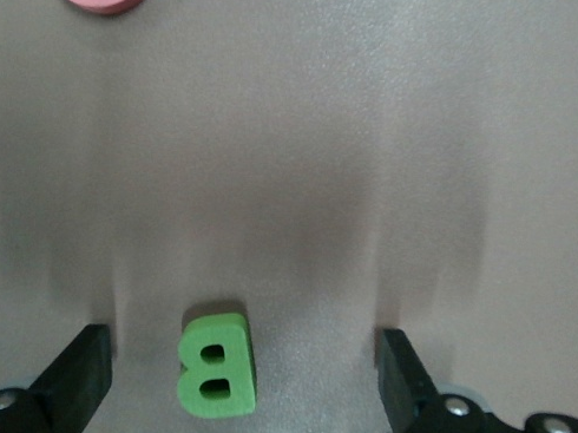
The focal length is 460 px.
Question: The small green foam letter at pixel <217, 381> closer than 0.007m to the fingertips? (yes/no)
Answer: no

